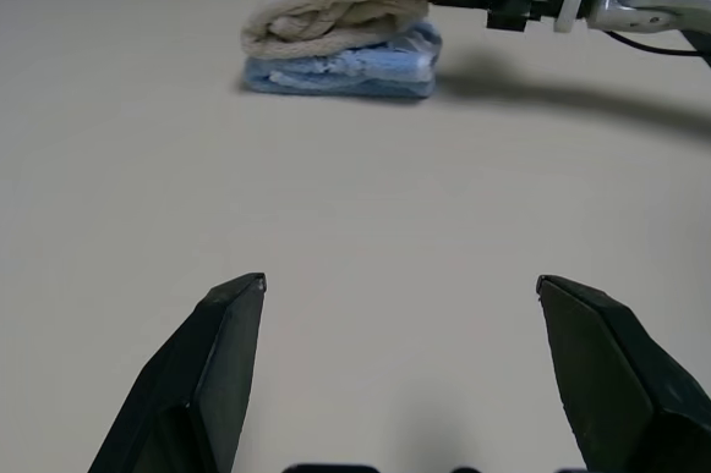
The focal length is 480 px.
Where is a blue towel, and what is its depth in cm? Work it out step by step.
Pixel: (395, 69)
Edge pixels: (249, 59), (436, 59)
Span in the image = 436 − 249 = 187 px
Real span ≈ 16.9 cm
Depth = focal length × real span / span in the image = 480 × 16.9 / 187 = 43.4 cm
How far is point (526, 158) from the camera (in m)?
0.359
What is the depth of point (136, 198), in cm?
33.1
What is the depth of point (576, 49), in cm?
53.1
